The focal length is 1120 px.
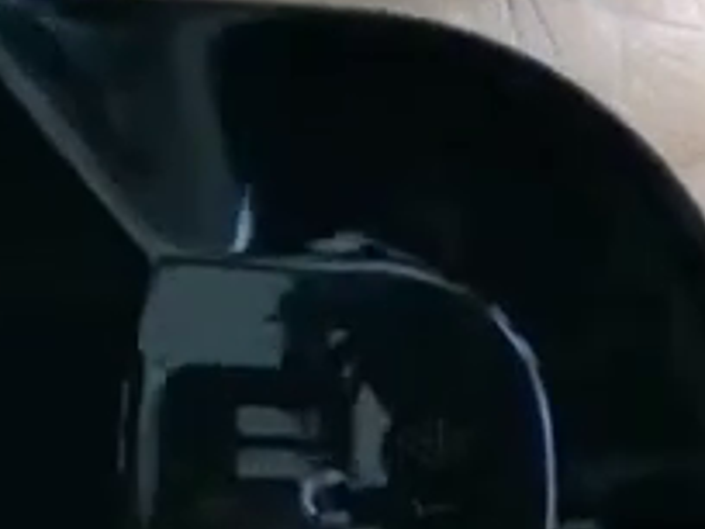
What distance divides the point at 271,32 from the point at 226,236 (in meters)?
0.019

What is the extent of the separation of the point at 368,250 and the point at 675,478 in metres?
0.036

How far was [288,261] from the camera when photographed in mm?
108

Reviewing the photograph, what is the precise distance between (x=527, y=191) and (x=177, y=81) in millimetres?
33

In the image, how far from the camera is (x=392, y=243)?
10.6 cm

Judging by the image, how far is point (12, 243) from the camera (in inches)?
4.43

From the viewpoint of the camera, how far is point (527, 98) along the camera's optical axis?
10.3 centimetres

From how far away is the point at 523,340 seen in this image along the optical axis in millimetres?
104

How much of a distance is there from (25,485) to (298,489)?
26 millimetres

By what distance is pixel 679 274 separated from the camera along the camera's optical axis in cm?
9.9

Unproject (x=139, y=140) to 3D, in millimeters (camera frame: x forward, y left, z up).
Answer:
(110, 19, 11)

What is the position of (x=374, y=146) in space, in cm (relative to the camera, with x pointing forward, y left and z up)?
(10.6, -0.3, 1.1)

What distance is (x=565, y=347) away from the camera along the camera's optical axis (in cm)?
10.2

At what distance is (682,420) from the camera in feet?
0.323

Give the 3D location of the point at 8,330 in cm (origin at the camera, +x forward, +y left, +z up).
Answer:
(11.2, 3.1, -0.7)

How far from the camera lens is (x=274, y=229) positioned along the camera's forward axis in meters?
0.109

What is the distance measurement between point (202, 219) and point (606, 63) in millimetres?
42
